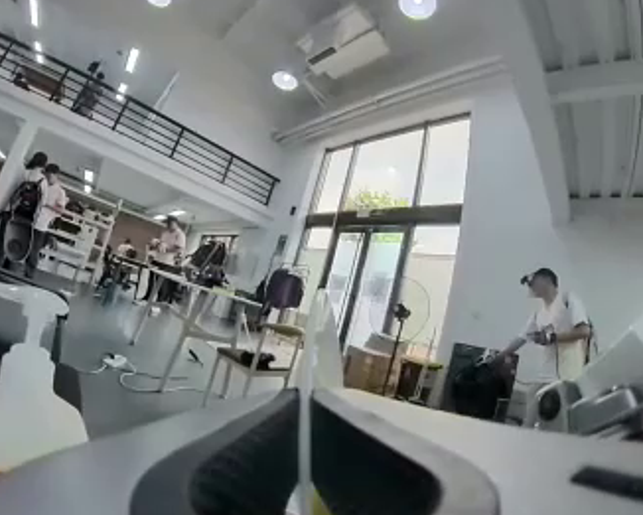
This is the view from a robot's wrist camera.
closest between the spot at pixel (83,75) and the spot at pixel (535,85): spot at pixel (535,85)
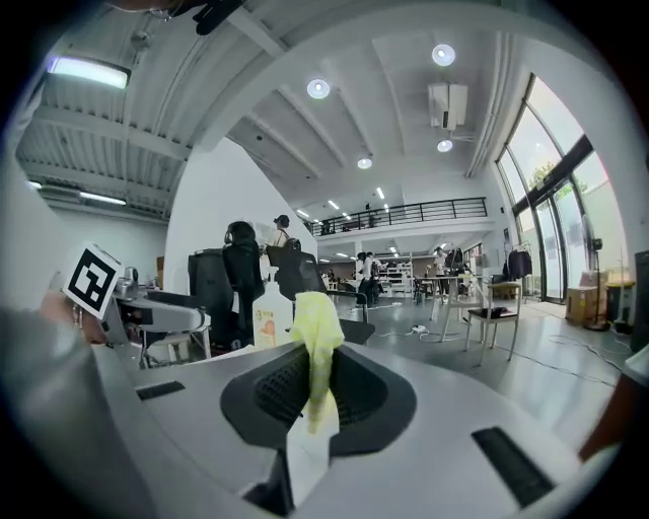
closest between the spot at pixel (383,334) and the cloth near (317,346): cloth near (317,346)
